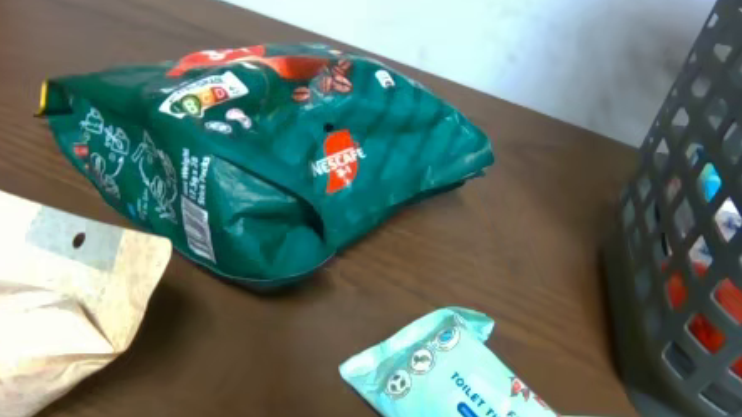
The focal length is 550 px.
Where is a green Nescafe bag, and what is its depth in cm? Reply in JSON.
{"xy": [257, 148], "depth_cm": 27.6}
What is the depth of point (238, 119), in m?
0.279
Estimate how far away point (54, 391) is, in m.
0.199
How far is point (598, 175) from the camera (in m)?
0.521
